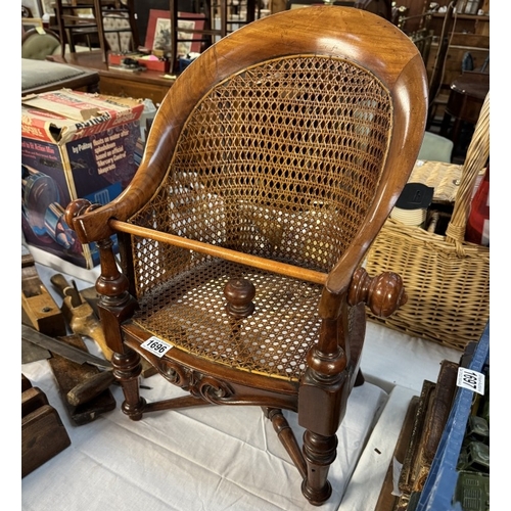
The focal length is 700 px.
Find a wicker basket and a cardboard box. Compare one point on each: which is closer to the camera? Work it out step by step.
Wicker basket: pixel (442, 264), depth ≈ 105.5 cm
Cardboard box: pixel (73, 163), depth ≈ 118.2 cm
Compare the depths: 105.5 < 118.2
Answer: wicker basket
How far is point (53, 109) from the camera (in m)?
1.200
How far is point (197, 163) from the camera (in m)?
0.987
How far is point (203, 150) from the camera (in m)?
0.989
